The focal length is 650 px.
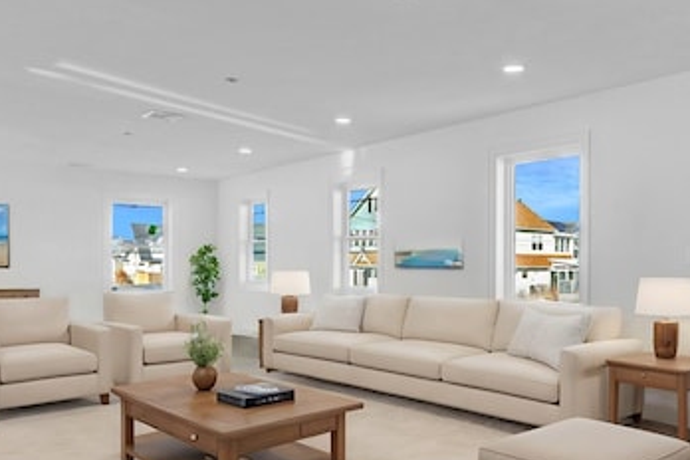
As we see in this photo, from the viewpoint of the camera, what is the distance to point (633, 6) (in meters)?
3.20

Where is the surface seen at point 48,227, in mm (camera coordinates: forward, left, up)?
(9652, 3936, 33)

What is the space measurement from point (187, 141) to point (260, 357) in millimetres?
2464

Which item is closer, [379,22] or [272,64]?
[379,22]

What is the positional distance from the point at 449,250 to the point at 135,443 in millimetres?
3309

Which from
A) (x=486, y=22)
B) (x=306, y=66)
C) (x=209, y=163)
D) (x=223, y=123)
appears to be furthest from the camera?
(x=209, y=163)

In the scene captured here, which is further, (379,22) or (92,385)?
(92,385)

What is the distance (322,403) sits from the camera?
347 cm

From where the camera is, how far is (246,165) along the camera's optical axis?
30.1 ft

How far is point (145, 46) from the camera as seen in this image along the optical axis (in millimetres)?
4266

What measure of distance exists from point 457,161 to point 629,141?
1904mm

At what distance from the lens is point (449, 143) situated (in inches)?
247

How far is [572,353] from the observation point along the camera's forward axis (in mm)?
3858

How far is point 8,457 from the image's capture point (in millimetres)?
4114

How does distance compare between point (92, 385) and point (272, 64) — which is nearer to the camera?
point (272, 64)

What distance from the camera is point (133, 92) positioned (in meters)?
5.38

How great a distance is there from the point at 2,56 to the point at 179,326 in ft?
9.68

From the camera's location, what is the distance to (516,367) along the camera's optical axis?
14.1 feet

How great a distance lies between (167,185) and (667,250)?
790 centimetres

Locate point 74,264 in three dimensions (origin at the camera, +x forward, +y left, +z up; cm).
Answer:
(979, 367, -49)

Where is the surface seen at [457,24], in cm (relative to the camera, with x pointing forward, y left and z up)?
(361, -64, 115)

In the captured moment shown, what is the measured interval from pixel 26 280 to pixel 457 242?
6.23 m

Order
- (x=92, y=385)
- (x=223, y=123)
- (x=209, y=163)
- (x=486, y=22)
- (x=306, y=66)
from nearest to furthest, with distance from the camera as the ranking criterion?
(x=486, y=22)
(x=306, y=66)
(x=92, y=385)
(x=223, y=123)
(x=209, y=163)
